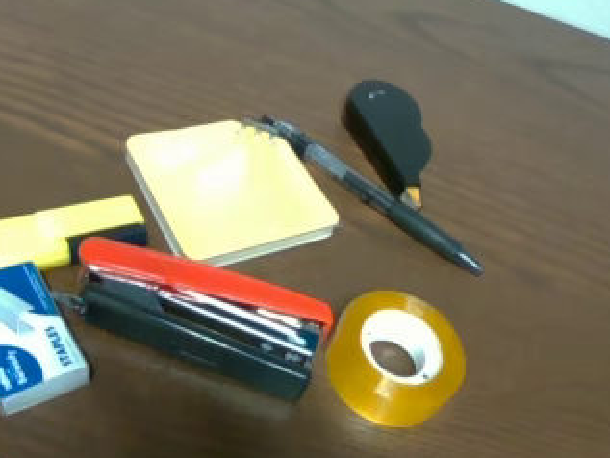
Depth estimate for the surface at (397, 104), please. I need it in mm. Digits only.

378

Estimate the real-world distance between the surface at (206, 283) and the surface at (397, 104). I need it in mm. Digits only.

187

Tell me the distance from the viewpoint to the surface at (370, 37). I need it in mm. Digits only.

464

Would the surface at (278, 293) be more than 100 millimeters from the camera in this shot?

yep

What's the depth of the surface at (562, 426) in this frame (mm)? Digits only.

270

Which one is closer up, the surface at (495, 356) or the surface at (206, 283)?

surface at (206, 283)

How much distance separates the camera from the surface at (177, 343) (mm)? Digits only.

237

